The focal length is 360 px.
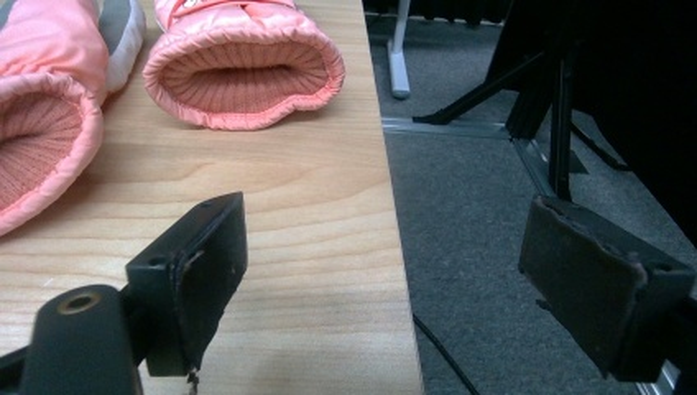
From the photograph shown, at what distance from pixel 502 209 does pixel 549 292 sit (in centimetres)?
100.6

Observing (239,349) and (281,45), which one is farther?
(281,45)

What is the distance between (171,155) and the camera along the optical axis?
0.180m

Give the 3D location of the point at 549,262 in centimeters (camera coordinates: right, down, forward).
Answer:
(4.7, 1.5, 8.3)

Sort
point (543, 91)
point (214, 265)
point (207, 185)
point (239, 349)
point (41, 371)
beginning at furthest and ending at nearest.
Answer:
point (543, 91) > point (207, 185) > point (239, 349) > point (214, 265) > point (41, 371)

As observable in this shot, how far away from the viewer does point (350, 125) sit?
8.26 inches

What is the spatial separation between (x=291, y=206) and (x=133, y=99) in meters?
0.129

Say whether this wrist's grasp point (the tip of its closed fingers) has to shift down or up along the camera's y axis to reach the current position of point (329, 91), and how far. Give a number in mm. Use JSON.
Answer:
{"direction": "up", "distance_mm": 65}

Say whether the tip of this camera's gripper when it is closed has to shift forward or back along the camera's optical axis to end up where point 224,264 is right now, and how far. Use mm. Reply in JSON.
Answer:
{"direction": "back", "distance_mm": 30}

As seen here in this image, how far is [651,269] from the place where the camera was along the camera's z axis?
0.198ft

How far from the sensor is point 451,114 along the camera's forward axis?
4.017 feet

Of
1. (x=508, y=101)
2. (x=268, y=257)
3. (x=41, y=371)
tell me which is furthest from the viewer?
(x=508, y=101)

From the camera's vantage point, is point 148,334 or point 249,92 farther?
point 249,92

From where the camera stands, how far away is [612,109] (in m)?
1.110

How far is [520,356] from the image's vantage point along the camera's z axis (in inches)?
28.55

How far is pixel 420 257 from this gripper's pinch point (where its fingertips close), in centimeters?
79.4

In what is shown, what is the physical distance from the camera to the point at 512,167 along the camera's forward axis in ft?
3.774

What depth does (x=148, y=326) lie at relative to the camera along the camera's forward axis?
64 mm

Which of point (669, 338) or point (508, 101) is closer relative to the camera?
point (669, 338)

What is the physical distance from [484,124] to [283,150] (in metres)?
1.260

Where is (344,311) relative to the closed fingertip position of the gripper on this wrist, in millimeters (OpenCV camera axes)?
(-10, 35, 15)

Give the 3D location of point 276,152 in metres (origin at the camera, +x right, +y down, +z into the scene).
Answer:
(-0.037, -0.024, 0.188)

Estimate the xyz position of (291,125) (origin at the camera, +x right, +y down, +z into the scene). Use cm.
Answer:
(-3.2, -4.1, 20.5)

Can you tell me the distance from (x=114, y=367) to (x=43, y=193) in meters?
0.122

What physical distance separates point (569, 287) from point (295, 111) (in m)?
0.176

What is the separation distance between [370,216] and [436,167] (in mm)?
994

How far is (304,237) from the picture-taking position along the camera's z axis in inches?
5.90
